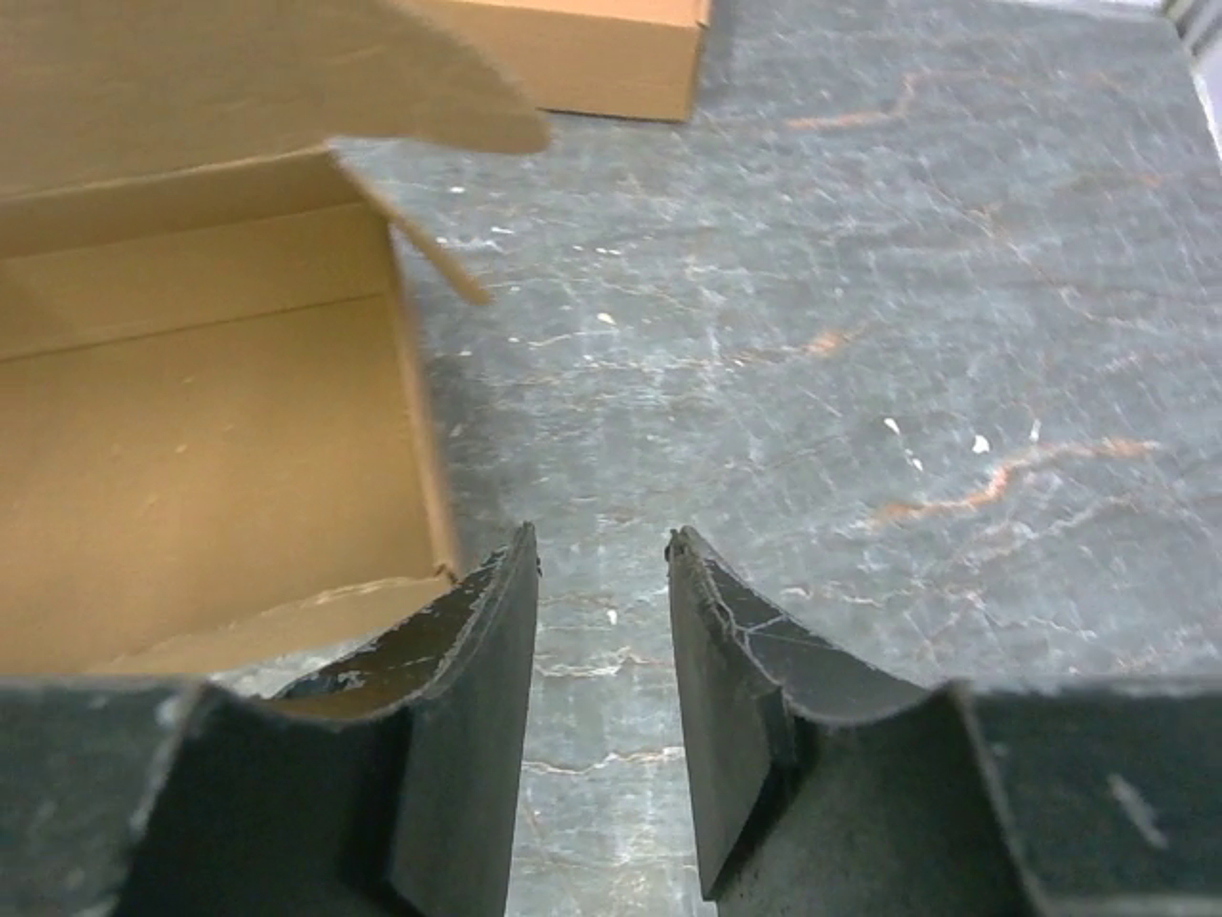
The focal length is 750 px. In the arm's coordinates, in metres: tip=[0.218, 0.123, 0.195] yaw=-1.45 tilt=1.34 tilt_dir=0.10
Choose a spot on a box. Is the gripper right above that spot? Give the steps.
Box: pixel (621, 58)
Spot straight below the gripper: (579, 693)
Offset right in the picture ~ 0.019 m
Offset up in the picture ~ 0.349 m
Picture right, in the arm's axes = (cos(yaw), sin(yaw)) = (cos(-1.45), sin(-1.45)) = (0.121, -0.993)
Picture up, in the arm's axes = (-sin(yaw), cos(yaw)) = (0.993, 0.121)
Move = offset right * picture right + offset up * picture up = 0.019 * (0.121, -0.993) + 0.349 * (0.993, 0.121) = (0.349, 0.023) m
Goal = tip + move = (0.218, 0.123) + (0.349, 0.023) = (0.567, 0.146) m
Distance to move = sqrt(0.349**2 + 0.023**2) = 0.350 m
Lined up (within 0.02 m)? 0.350 >= 0.02, so no
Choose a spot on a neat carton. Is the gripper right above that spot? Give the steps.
Neat carton: pixel (222, 495)
Spot straight below the gripper: (579, 693)
Offset right in the picture ~ -0.167 m
Offset up in the picture ~ 0.087 m
Picture right, in the arm's axes = (cos(yaw), sin(yaw)) = (cos(-1.45), sin(-1.45)) = (0.121, -0.993)
Picture up, in the arm's axes = (-sin(yaw), cos(yaw)) = (0.993, 0.121)
Move = offset right * picture right + offset up * picture up = -0.167 * (0.121, -0.993) + 0.087 * (0.993, 0.121) = (0.066, 0.176) m
Goal = tip + move = (0.218, 0.123) + (0.066, 0.176) = (0.284, 0.299) m
Distance to move = sqrt(0.066**2 + 0.176**2) = 0.188 m
Lined up (within 0.02 m)? 0.188 >= 0.02, so no
